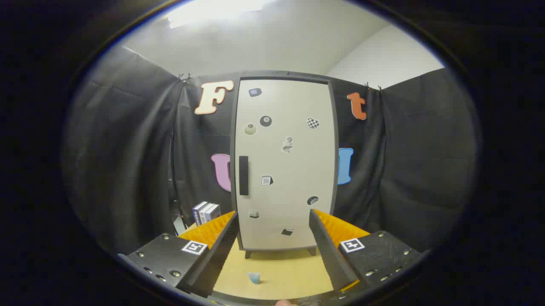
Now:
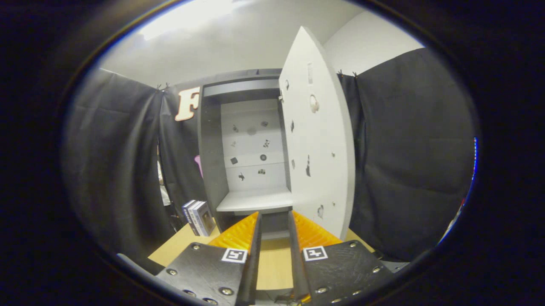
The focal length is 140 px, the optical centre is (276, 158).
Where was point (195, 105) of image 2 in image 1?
[219, 100]
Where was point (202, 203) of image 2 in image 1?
[215, 206]
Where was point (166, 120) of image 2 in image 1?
[184, 111]
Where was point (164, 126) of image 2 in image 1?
[180, 118]
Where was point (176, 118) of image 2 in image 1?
[196, 111]
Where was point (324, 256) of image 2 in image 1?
on the gripper
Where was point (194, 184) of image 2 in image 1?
[207, 184]
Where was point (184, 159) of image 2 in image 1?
[199, 156]
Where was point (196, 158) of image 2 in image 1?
[214, 157]
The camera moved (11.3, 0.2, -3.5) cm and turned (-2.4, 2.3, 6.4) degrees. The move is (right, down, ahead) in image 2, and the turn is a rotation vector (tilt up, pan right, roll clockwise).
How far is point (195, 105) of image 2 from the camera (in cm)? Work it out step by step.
In image 1: (219, 100)
Lens distortion: too large to triangulate
Depth by eye ≈ 80.1 cm
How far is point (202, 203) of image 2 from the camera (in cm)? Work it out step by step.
In image 1: (215, 206)
Lens distortion: too large to triangulate
Depth by eye ≈ 70.7 cm
